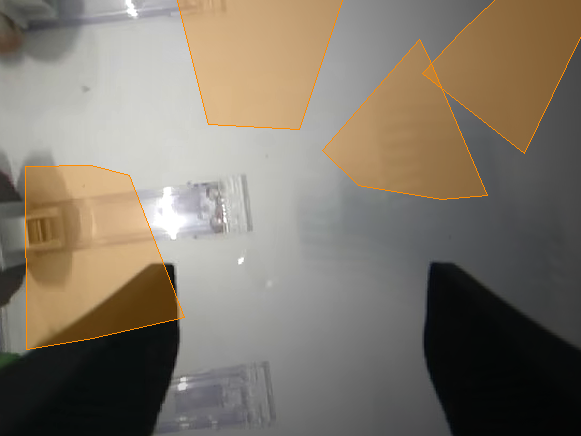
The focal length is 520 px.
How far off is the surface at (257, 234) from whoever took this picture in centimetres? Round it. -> Approx. 35 cm
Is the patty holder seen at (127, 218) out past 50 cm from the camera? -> No
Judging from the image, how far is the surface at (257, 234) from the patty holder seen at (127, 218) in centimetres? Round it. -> Approx. 9 cm
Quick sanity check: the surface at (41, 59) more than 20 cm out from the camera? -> Yes
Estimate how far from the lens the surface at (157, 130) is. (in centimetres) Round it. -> Approx. 34 cm
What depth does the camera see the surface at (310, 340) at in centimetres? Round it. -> Approx. 35 cm
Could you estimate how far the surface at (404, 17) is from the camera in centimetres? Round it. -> Approx. 34 cm
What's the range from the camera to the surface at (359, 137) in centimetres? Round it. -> Approx. 34 cm
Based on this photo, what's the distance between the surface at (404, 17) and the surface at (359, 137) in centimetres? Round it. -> Approx. 8 cm
